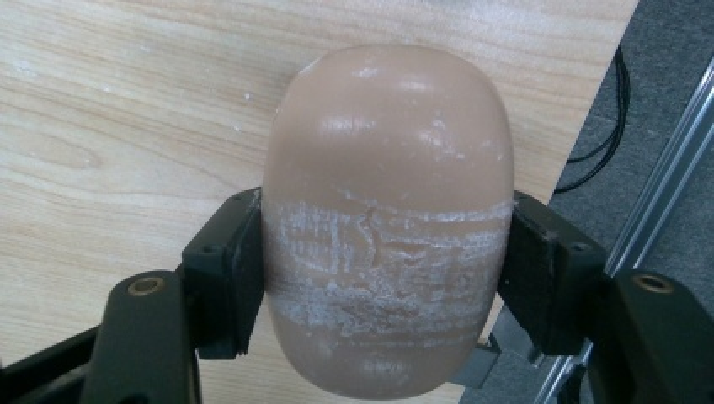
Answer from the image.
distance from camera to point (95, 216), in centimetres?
About 12.7 cm.
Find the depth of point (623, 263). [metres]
About 0.865 m.
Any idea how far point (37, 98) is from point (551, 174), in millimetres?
About 166 mm.
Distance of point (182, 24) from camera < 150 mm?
Yes.
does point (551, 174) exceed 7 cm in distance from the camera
Yes.
